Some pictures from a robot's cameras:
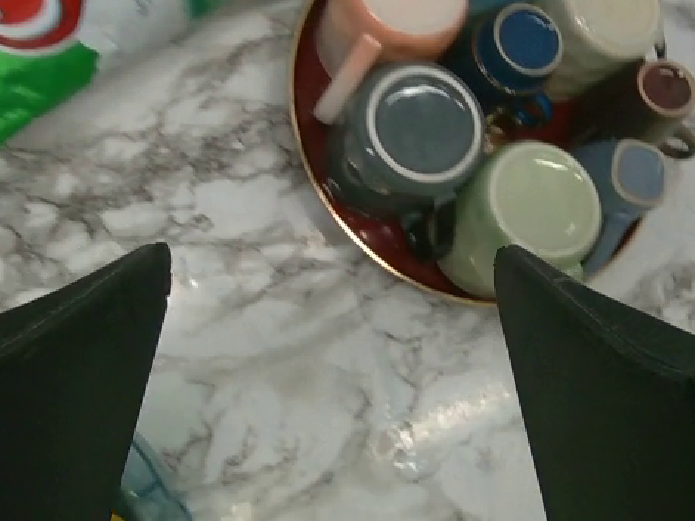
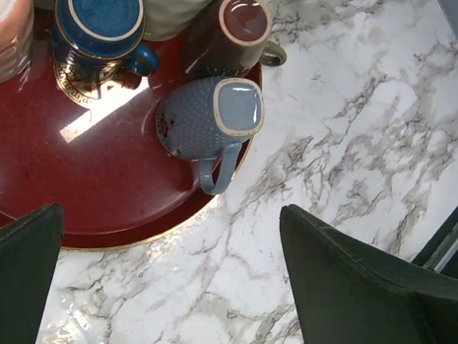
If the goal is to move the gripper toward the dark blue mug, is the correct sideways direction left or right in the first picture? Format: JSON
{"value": "right"}

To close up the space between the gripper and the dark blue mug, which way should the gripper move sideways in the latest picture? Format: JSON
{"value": "left"}

